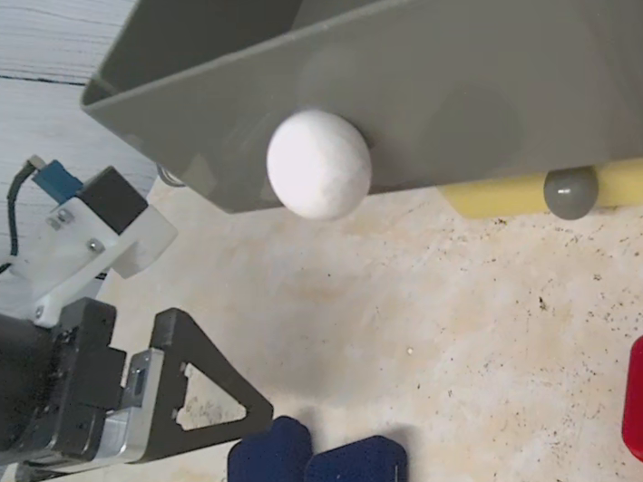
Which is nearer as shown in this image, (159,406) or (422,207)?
(159,406)

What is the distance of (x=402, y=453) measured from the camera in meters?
0.32

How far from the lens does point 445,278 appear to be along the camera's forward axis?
0.38m

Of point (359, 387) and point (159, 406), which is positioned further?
point (359, 387)

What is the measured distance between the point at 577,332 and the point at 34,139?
621 millimetres

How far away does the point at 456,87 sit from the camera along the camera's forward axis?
0.16 meters

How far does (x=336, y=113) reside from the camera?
0.602 feet

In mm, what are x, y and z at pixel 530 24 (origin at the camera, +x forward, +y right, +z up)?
(133, 46, 44)

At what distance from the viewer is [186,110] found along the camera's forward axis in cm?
21.5

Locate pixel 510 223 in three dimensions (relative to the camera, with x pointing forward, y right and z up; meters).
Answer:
(0.360, 0.113, 0.011)

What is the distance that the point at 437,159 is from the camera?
180mm

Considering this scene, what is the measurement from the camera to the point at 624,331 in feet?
0.89

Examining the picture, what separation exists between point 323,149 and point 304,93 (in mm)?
16

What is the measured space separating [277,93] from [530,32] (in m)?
0.08

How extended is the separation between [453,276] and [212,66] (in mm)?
218

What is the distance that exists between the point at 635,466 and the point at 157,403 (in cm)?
21.1

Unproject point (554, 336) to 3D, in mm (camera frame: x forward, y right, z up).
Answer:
(299, 120, -46)

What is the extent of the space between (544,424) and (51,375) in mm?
224

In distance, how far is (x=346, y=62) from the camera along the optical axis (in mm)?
166

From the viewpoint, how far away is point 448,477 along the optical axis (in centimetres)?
30.5

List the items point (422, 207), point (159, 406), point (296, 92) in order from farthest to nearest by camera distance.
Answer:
point (422, 207), point (159, 406), point (296, 92)

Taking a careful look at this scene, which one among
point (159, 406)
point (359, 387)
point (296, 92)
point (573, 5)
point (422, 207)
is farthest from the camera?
point (422, 207)

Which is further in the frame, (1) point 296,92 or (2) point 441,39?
(1) point 296,92
